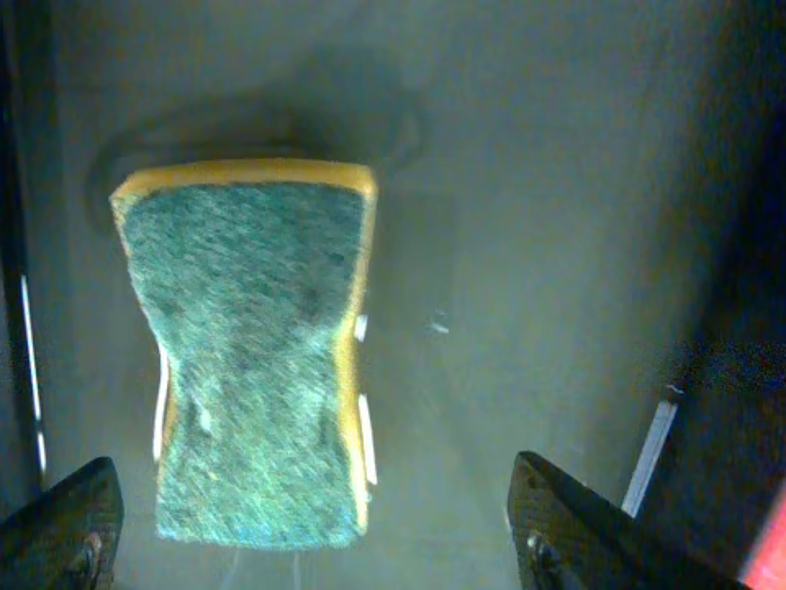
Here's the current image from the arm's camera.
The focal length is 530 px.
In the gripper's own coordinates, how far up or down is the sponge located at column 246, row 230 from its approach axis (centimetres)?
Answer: The gripper's vertical error to the sponge located at column 246, row 230, expressed in its own frame, is 3.7 centimetres up.
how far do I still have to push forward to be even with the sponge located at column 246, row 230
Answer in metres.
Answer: Ignoring sideways offset, the sponge located at column 246, row 230 is ahead of the fingertips along the gripper's pointing direction by 0.032 metres.
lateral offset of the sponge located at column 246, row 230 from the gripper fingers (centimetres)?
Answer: The off-center distance of the sponge located at column 246, row 230 from the gripper centerline is 1.4 centimetres to the left.
